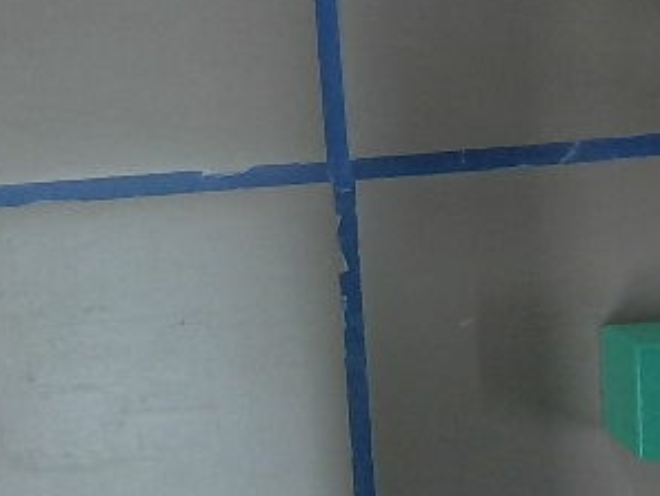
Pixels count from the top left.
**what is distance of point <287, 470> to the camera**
493 mm

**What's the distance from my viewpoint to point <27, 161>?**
466 mm

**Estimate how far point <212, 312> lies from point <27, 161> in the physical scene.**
109 mm

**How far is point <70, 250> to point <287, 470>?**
146 mm

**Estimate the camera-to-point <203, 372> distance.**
484 mm

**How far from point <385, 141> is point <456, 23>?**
60 mm

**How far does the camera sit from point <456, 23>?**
461 mm

